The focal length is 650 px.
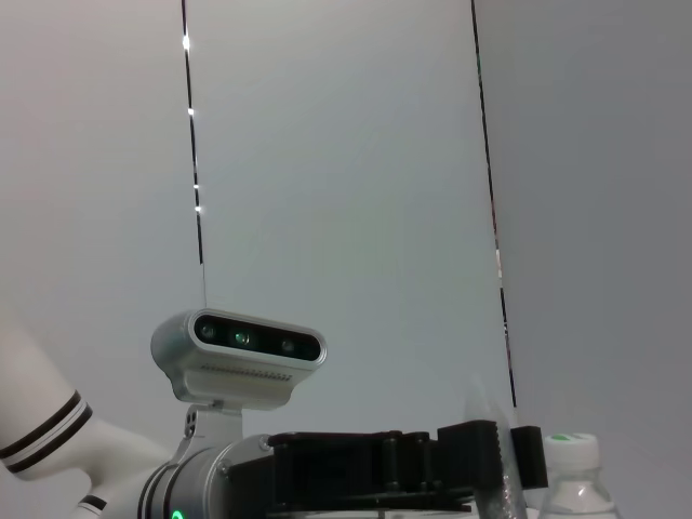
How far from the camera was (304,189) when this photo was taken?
2.742ft

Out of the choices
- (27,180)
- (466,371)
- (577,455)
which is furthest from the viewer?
(466,371)

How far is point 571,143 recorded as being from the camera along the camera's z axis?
0.75 m

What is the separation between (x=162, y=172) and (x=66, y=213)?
0.385 ft

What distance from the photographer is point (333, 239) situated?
84.0cm

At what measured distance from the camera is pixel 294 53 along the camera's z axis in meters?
0.85

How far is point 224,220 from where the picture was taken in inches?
31.69

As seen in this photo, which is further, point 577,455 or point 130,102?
point 130,102

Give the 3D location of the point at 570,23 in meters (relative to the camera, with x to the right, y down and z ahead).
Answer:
(0.244, -0.267, 0.744)

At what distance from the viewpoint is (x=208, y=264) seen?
0.80m

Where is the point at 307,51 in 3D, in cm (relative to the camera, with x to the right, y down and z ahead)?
(-5.9, -27.3, 85.6)

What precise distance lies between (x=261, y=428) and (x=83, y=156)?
38.4cm

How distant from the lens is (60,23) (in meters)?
0.78

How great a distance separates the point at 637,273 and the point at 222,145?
19.58 inches

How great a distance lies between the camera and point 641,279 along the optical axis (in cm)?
66.2

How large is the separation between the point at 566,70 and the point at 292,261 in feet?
1.29

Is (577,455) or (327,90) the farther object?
(327,90)
